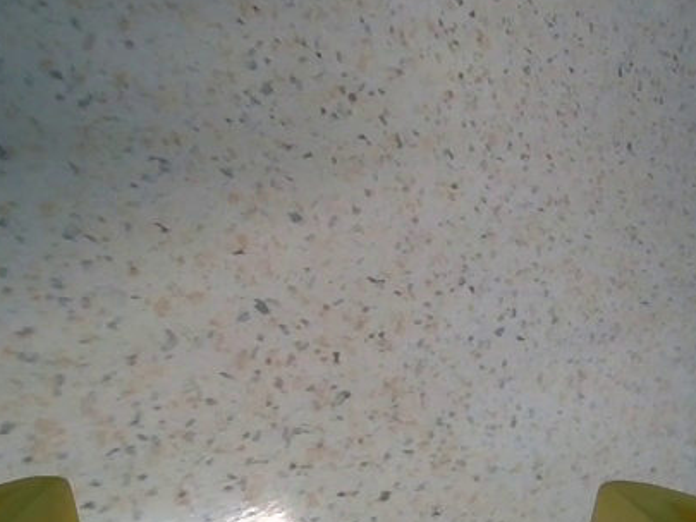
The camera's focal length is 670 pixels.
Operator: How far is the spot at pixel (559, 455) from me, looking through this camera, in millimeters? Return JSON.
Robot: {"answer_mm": 258}
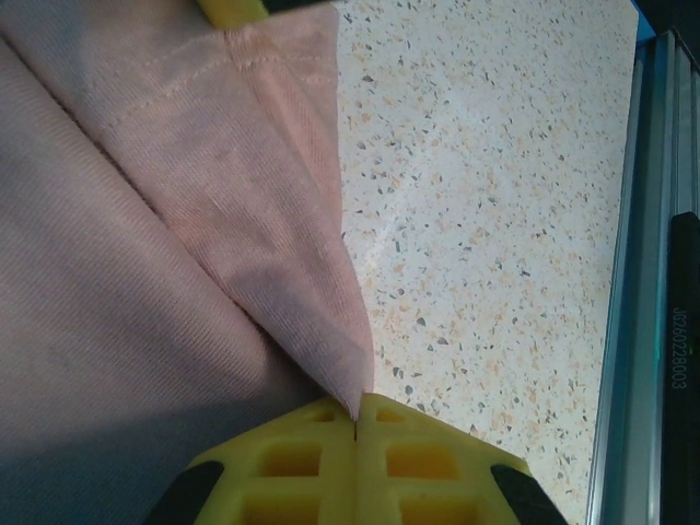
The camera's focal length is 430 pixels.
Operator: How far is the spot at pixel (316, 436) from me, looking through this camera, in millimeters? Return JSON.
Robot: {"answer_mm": 72}
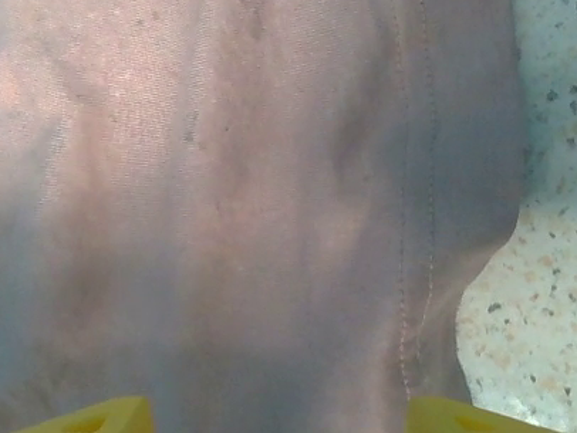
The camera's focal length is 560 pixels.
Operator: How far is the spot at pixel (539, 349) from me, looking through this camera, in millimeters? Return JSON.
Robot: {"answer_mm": 140}
